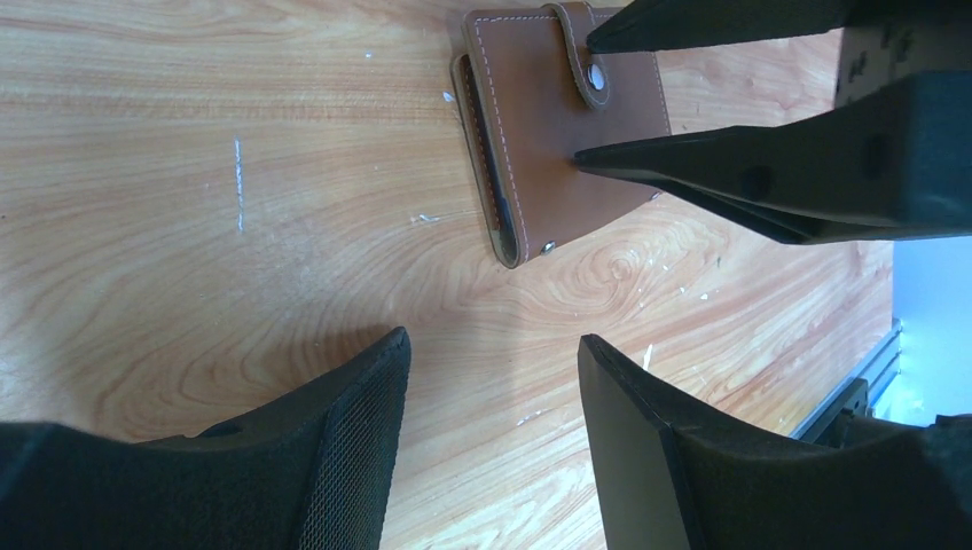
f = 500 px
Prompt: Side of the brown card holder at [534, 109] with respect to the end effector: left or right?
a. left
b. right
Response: b

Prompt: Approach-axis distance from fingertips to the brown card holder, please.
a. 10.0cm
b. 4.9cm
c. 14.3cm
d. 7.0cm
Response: d

